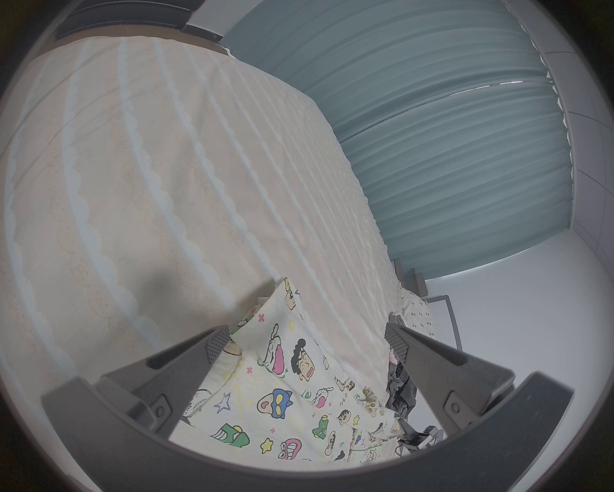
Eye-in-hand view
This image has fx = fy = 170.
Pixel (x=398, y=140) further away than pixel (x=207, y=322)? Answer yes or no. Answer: yes
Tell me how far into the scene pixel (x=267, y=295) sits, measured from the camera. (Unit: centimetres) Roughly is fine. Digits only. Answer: 21
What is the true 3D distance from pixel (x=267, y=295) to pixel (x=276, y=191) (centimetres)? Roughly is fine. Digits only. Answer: 19
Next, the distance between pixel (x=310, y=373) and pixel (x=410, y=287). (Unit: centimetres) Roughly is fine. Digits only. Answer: 178
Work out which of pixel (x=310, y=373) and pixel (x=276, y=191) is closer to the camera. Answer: pixel (x=310, y=373)
